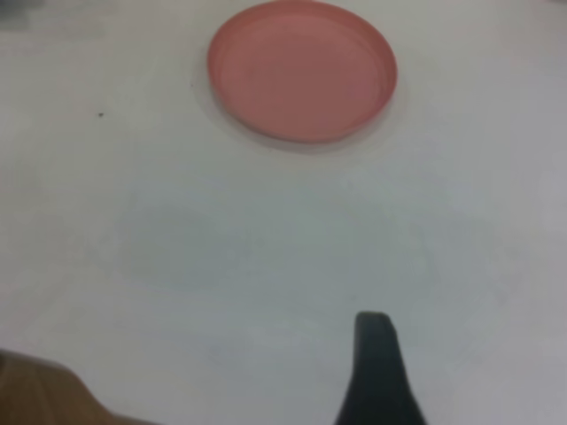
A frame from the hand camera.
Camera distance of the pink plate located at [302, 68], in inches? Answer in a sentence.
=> The range from the camera to the pink plate located at [302, 68] is 23.0 inches.
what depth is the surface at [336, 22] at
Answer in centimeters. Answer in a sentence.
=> The depth of the surface at [336, 22] is 61.1 centimeters.
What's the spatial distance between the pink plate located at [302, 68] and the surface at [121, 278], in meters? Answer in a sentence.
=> Measured point to point, the pink plate located at [302, 68] and the surface at [121, 278] are 0.294 meters apart.
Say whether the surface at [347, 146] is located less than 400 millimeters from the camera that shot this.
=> no
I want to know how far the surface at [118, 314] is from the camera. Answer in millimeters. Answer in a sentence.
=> The camera is separated from the surface at [118, 314] by 438 millimeters.
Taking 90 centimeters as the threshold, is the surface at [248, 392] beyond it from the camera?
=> no
